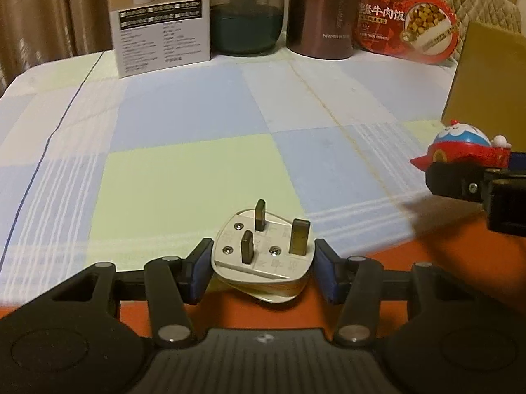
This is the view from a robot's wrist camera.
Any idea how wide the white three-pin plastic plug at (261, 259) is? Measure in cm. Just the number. 4.7
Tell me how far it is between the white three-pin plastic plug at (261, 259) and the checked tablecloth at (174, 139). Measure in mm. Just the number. 162
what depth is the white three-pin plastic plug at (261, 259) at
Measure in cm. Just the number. 13.7
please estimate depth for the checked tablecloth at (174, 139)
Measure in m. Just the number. 0.263
